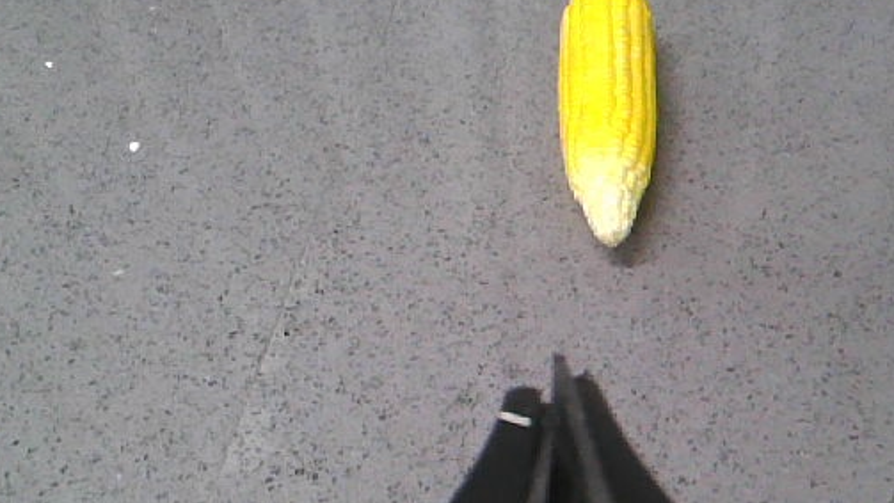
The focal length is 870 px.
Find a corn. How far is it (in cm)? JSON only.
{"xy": [606, 63], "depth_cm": 42.0}
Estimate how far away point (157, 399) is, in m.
0.337
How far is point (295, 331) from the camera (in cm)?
36.0
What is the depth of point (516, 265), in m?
0.385
